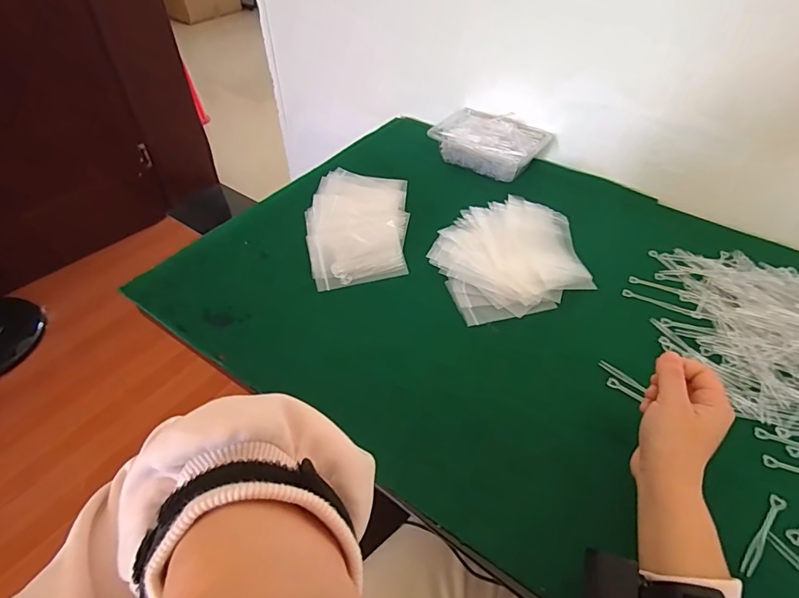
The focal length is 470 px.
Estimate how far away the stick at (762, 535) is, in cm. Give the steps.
Edge pixels: (779, 497), (745, 577)
True size ≈ 7.5 cm
Size in pixels = √((779 - 745)² + (577 - 497)²) = 87 px
Distance = focal length × true size / size in pixels = 470 × 7.5 / 87 = 40.5 cm
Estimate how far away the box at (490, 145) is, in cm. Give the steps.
Edge pixels: (432, 126), (531, 161)
True size ≈ 17.6 cm
Size in pixels = √((531 - 432)² + (161 - 126)²) = 105 px
Distance = focal length × true size / size in pixels = 470 × 17.6 / 105 = 78.8 cm
